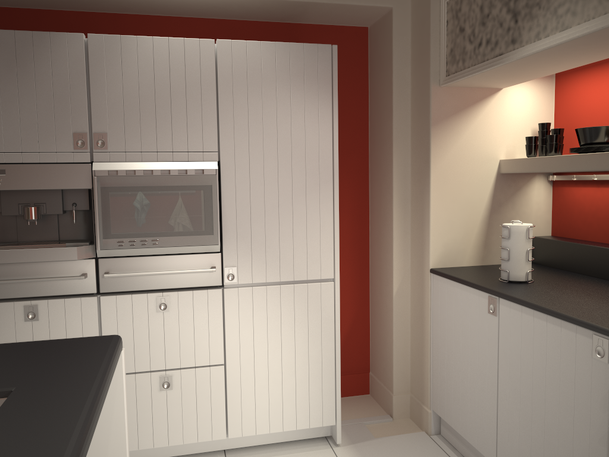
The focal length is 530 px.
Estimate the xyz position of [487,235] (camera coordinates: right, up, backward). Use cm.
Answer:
(111, -6, -320)

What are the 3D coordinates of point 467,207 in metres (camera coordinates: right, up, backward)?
(0.98, 0.10, -3.15)

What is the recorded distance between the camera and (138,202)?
105 inches

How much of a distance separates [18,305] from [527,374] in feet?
7.87

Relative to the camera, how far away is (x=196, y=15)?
3.33 m

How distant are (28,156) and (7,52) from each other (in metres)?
0.49

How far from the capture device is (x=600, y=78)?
288 cm

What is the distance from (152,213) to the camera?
8.78 ft

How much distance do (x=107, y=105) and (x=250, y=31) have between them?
1.25m

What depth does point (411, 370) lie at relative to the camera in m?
3.42

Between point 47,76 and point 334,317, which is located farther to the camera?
point 334,317

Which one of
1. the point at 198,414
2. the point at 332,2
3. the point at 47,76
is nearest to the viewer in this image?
the point at 47,76

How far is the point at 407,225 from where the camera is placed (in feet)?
11.0

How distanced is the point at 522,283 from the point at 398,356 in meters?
1.08

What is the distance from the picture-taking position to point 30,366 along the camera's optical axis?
1.49m

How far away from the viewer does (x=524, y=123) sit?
3.19 m

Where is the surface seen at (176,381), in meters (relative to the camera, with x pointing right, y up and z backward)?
(-0.68, -0.83, -2.80)

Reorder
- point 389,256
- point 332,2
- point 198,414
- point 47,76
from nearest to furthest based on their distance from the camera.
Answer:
point 47,76 < point 198,414 < point 332,2 < point 389,256

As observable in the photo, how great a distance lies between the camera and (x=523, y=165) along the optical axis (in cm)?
296

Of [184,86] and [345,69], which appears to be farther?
[345,69]

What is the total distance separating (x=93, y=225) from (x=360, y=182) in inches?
72.1

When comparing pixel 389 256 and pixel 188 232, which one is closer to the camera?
pixel 188 232

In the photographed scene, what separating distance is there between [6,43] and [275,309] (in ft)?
6.10
